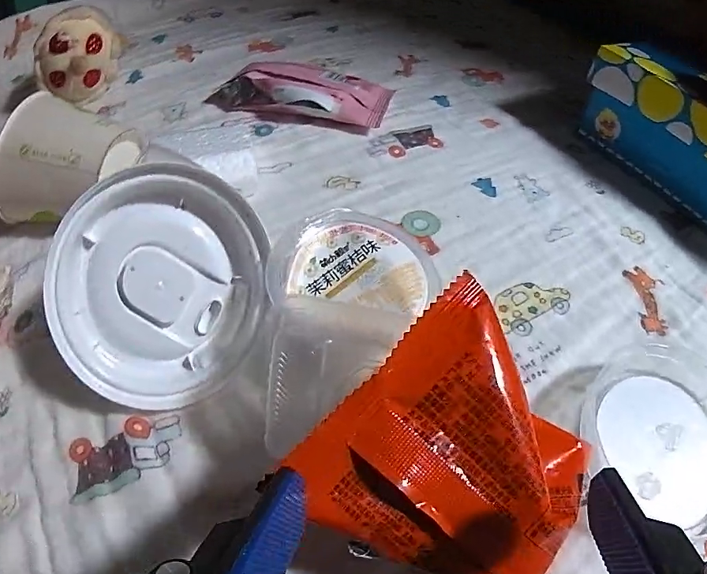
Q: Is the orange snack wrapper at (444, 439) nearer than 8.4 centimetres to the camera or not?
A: No.
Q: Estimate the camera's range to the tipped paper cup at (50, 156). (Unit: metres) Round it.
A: 0.22 metres.
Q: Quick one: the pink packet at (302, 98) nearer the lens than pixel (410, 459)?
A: No.
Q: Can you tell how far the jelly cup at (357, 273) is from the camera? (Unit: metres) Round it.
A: 0.19 metres.
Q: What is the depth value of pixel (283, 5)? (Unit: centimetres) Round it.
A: 50 centimetres.
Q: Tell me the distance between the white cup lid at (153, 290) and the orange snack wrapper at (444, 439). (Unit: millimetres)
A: 131 millimetres.
